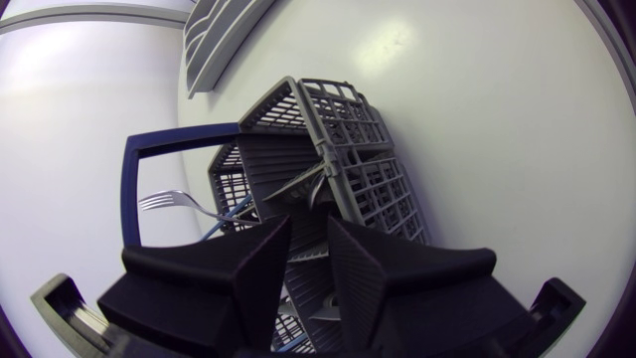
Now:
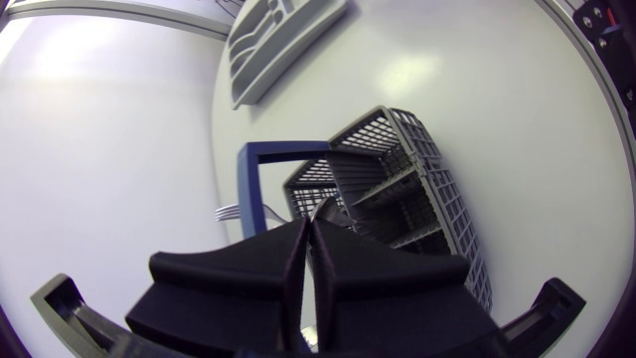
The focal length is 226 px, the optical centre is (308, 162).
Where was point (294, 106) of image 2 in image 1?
[245, 88]
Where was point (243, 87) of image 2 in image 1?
[196, 73]
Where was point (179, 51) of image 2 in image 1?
[143, 46]
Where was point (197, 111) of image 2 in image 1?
[162, 105]
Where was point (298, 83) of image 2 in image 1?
[248, 61]
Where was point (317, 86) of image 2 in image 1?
[266, 61]
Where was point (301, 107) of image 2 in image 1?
[252, 88]
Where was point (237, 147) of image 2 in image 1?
hidden
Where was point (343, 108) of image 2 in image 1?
hidden
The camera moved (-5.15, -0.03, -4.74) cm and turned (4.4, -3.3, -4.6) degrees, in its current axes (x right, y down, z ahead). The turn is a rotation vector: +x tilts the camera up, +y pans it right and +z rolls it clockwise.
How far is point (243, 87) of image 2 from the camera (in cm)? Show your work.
Same point in image 1: (196, 73)
Lens distortion: too large to triangulate
Depth ≈ 54.6 cm
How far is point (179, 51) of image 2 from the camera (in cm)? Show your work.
Same point in image 1: (143, 46)
Lens distortion: too large to triangulate
Depth ≈ 86.3 cm
